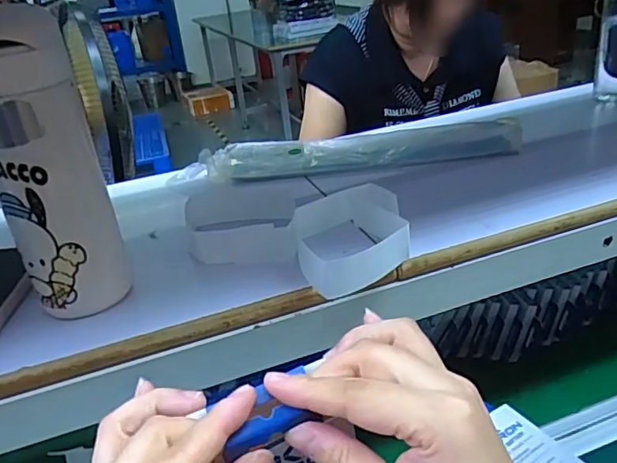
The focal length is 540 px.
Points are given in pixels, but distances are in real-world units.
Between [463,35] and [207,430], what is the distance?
1000 millimetres

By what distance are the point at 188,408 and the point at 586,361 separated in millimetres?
601

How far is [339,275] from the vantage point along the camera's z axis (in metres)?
0.36

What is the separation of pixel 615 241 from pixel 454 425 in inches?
12.91

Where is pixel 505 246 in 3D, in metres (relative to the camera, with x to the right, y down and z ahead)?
(0.152, 0.011, 0.420)

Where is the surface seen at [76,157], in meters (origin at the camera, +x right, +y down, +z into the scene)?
(-0.144, -0.046, 0.338)

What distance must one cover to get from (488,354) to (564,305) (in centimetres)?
10.0

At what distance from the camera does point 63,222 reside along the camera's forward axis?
0.34m

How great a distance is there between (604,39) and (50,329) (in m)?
0.67

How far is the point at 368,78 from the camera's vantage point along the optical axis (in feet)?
3.59

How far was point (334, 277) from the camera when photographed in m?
0.36

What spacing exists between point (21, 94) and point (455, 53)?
0.93 meters

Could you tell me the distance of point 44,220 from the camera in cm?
33.2

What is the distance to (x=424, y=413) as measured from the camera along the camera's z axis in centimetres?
21.6

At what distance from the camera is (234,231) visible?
41.0cm

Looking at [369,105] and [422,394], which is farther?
[369,105]

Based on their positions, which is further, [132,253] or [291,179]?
[291,179]

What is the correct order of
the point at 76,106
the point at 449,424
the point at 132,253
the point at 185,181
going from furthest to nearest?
the point at 185,181
the point at 132,253
the point at 76,106
the point at 449,424

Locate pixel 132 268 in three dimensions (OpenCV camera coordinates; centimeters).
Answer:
(-13.9, 2.9, 43.2)

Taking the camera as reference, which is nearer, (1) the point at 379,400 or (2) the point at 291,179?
(1) the point at 379,400

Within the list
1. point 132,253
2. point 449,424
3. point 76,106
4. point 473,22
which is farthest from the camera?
point 473,22

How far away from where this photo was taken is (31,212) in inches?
13.03

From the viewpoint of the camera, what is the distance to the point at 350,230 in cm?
45.0
